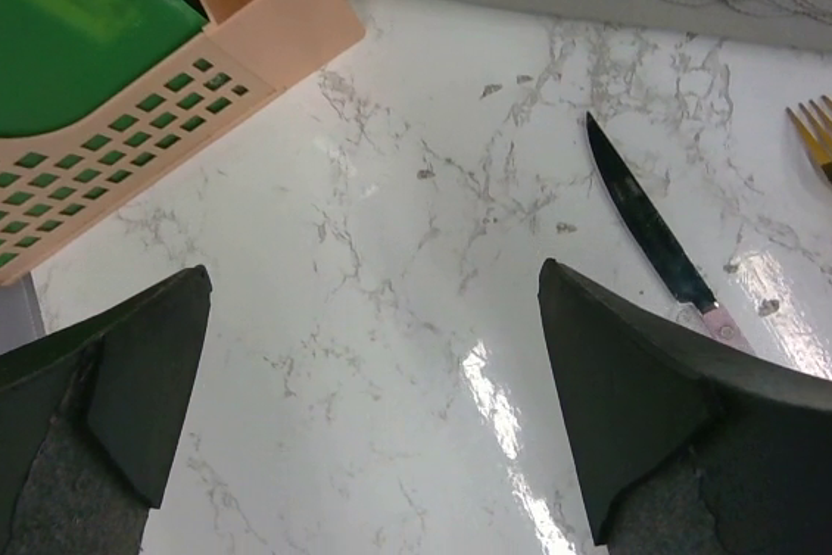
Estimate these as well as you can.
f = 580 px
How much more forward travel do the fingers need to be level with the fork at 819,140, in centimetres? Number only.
12.5
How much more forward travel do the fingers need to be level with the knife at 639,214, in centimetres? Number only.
10.9
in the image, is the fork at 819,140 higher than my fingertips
yes
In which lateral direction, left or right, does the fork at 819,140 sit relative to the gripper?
right
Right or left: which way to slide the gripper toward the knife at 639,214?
right
